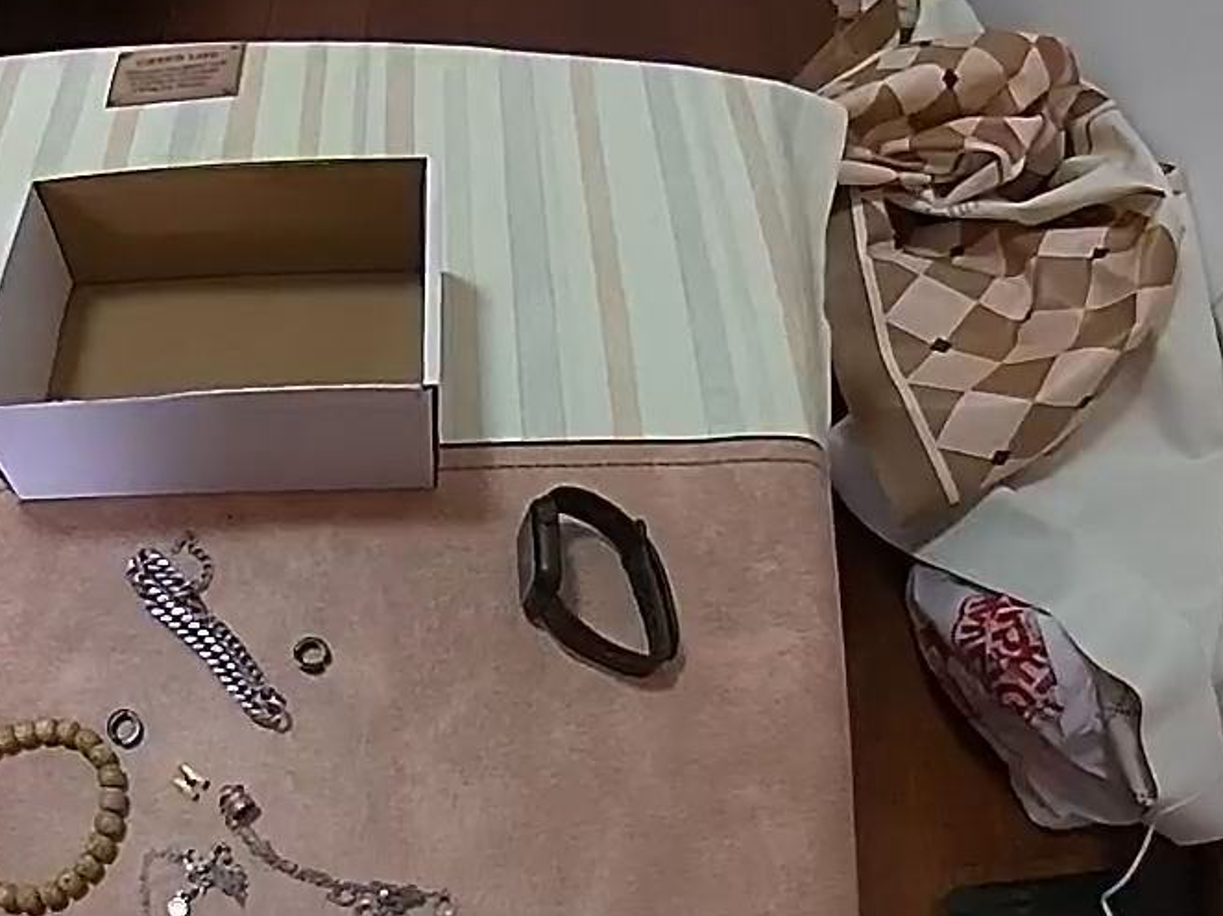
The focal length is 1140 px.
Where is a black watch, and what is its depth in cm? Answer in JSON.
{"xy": [544, 578], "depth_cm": 42.9}
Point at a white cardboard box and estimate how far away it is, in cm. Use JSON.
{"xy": [194, 327], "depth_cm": 47.5}
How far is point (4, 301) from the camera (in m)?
0.400
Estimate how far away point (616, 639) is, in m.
0.433
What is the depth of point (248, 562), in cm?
43.2
